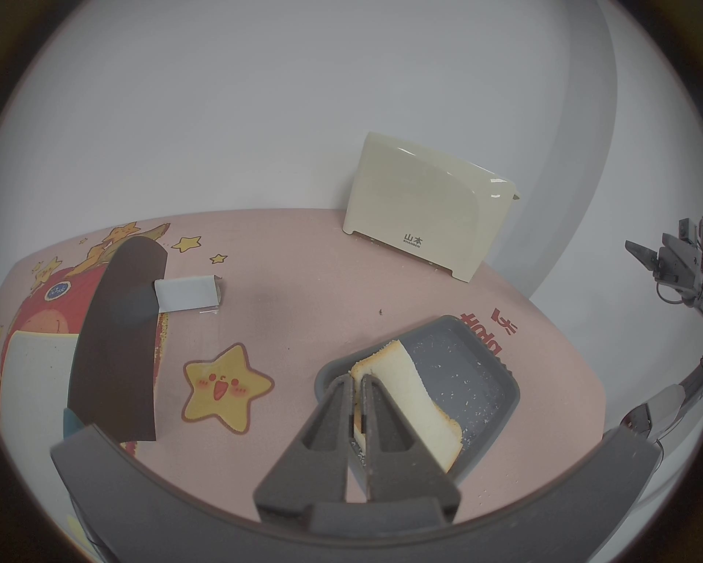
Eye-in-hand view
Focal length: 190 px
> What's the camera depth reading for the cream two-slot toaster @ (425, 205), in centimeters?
23.3 cm
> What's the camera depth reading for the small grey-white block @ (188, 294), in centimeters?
12.5 cm
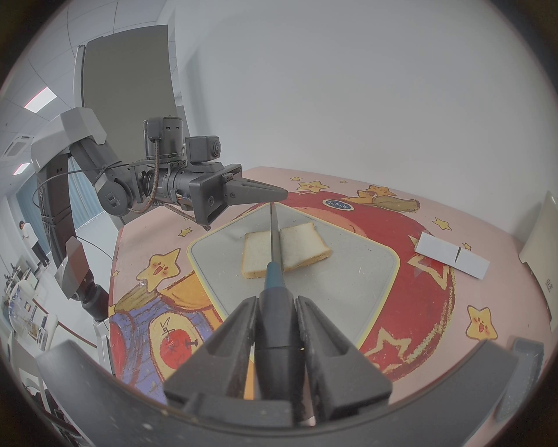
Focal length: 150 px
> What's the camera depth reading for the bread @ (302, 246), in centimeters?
18.7 cm
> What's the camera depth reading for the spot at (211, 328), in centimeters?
12.1 cm
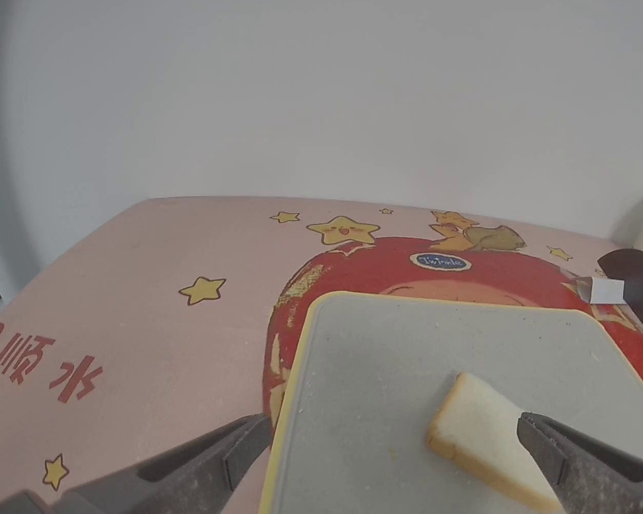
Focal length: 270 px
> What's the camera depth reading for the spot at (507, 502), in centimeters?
5.1 cm
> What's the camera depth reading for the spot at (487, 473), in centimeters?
6.1 cm
